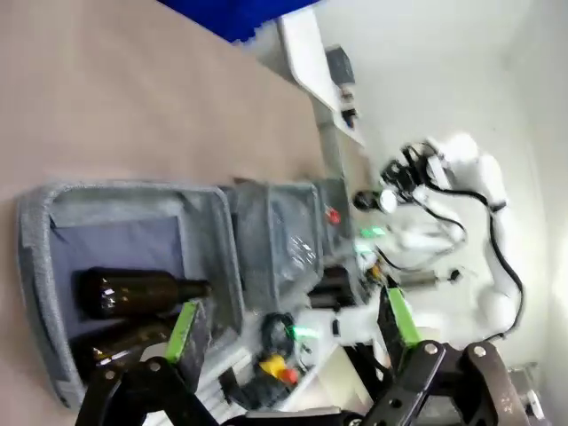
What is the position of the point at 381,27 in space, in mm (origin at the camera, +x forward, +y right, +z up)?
(2351, 847, 1653)

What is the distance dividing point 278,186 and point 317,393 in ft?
2.570

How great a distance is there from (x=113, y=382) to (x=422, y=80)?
361.9 centimetres

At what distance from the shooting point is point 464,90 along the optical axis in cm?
280.2

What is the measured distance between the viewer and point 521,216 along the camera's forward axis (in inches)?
105.68

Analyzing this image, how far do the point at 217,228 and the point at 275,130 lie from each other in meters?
0.448

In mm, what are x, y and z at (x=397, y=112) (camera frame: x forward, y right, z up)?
(3166, 1218, 1133)

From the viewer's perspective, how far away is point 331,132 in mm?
1827

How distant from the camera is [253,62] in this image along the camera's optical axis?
0.763 m

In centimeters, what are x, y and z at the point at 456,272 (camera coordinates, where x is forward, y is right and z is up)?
(206.1, 124.8, -39.3)

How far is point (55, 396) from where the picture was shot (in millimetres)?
232

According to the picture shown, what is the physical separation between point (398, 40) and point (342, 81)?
1095mm

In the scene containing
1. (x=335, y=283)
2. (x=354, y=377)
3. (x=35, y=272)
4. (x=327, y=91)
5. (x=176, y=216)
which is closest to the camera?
(x=35, y=272)

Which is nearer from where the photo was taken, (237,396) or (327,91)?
(237,396)

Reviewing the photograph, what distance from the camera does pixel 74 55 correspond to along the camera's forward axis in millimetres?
306

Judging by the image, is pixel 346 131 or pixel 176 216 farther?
pixel 346 131

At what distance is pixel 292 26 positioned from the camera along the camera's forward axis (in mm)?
1160

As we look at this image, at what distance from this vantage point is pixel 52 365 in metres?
0.225

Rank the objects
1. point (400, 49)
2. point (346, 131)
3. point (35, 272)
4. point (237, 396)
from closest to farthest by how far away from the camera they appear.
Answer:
point (35, 272) < point (237, 396) < point (346, 131) < point (400, 49)

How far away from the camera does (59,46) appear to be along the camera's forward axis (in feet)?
0.927

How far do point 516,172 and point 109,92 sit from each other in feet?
11.471

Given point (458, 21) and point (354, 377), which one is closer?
point (354, 377)

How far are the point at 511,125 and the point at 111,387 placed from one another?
3634mm
